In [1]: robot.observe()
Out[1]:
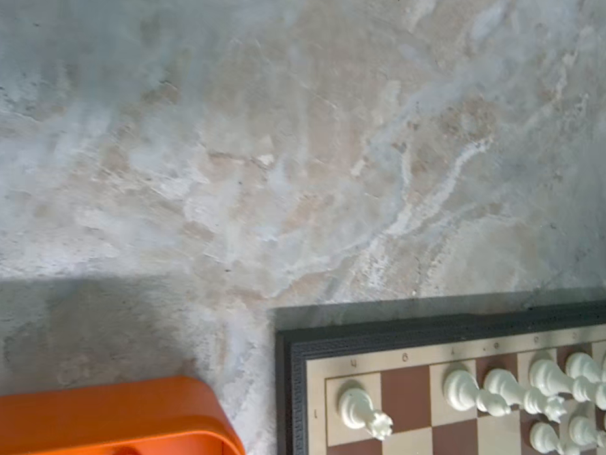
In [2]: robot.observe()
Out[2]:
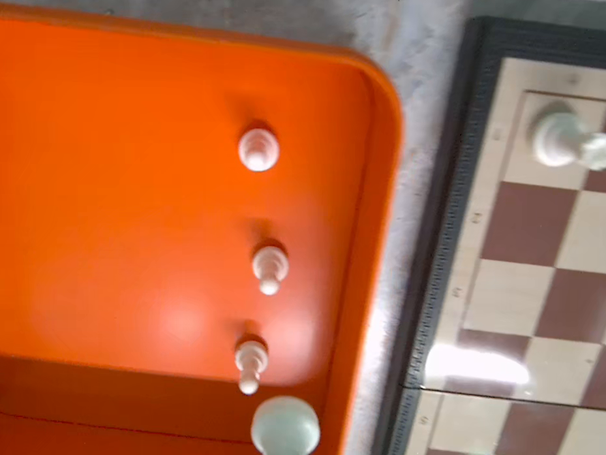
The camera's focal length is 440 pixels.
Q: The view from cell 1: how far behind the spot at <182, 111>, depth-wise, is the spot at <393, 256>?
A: 4 centimeters
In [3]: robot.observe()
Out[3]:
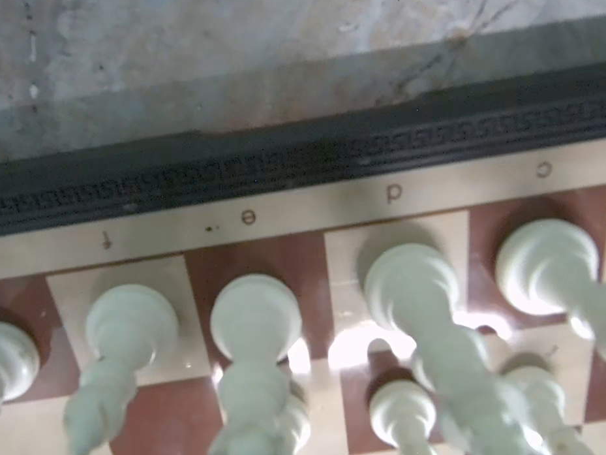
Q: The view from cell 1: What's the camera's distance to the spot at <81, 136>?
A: 20 centimeters
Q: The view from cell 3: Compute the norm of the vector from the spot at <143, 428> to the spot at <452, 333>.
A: 8 centimeters
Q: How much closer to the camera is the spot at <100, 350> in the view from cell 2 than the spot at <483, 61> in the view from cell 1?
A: 7 centimeters
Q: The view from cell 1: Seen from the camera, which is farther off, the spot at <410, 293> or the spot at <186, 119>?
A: the spot at <410, 293>
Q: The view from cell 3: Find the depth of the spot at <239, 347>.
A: 9 centimeters
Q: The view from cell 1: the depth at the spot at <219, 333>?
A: 22 centimeters
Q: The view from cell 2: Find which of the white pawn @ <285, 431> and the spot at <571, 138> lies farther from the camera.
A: the spot at <571, 138>
